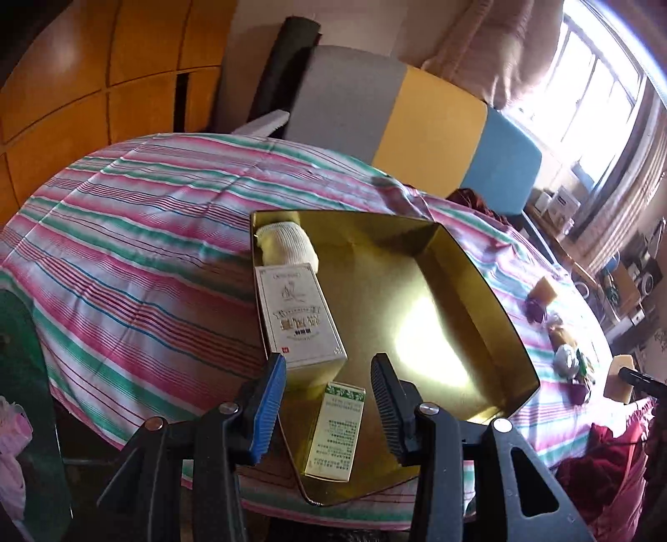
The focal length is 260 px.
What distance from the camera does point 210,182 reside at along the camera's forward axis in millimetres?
365

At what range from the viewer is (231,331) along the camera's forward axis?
222 mm

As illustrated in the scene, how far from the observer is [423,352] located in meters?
0.261

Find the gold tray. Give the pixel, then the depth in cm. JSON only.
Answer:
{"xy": [480, 292], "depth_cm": 29.3}

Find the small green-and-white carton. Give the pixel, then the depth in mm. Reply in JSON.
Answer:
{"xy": [336, 430], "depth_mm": 155}

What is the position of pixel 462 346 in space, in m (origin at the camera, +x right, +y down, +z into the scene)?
(0.164, 0.068, 0.278)

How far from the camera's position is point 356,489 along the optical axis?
0.156m

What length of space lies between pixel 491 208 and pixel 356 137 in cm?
66.2

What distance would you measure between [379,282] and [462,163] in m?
0.888

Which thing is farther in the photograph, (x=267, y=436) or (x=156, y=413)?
(x=156, y=413)

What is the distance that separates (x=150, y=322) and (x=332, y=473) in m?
0.201

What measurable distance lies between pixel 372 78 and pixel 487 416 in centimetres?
107.0

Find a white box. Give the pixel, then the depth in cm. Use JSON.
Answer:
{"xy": [298, 317], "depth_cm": 18.6}

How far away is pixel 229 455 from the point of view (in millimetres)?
57

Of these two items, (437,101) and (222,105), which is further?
(222,105)

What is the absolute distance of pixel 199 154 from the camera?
16.54 inches

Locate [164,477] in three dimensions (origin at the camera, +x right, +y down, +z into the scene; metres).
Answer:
(-0.046, 0.053, 0.047)

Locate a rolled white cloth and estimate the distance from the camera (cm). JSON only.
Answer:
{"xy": [286, 246], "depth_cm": 24.8}

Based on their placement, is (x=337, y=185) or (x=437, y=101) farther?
(x=437, y=101)

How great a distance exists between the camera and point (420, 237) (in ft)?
1.180

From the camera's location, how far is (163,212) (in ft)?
0.977
